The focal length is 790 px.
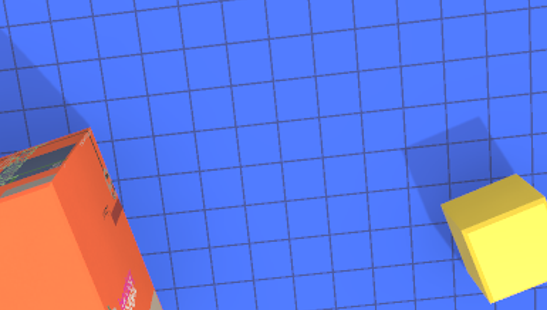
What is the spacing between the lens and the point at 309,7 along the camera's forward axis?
8.55 inches

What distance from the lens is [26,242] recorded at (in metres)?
0.174

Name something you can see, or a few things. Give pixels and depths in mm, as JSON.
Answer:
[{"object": "block", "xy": [506, 238], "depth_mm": 214}]

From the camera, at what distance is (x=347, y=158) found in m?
0.229

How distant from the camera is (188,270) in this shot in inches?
9.29

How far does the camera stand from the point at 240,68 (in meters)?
0.221

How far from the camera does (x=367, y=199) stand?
233 mm

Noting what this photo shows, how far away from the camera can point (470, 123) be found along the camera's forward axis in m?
0.229

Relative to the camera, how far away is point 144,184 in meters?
0.228
